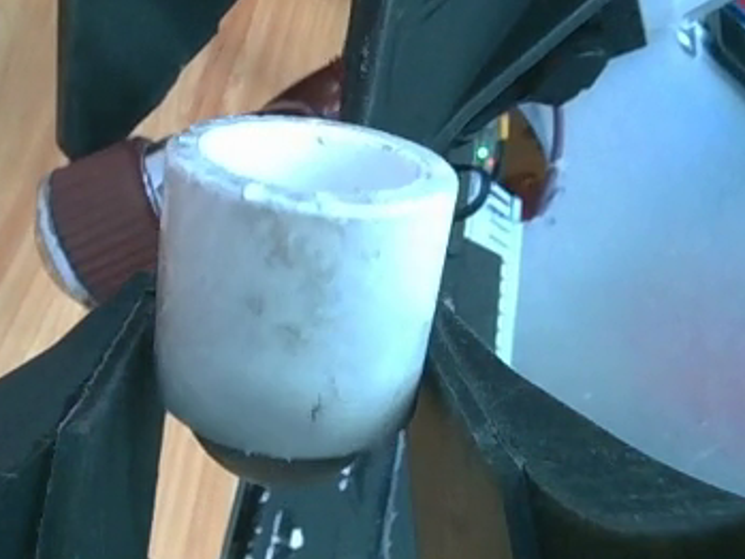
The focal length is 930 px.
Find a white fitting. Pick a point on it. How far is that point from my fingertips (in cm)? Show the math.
Where the fingertips would meet: at (287, 303), depth ≈ 14.9 cm
White fitting: at (310, 201), depth ≈ 9.6 cm
Ahead = object depth - fingertip depth = 9.6 - 14.9 = -5.3 cm
Right of the fingertips ≈ 0.3 cm
Down from the fingertips ≈ -1.7 cm
Distance = √(ahead² + right² + down²) = √((-5.3)² + 0.3² + (-1.7)²) = 5.6 cm
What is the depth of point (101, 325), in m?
0.118
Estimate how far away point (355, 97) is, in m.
0.158
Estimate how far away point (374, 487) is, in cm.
41.2
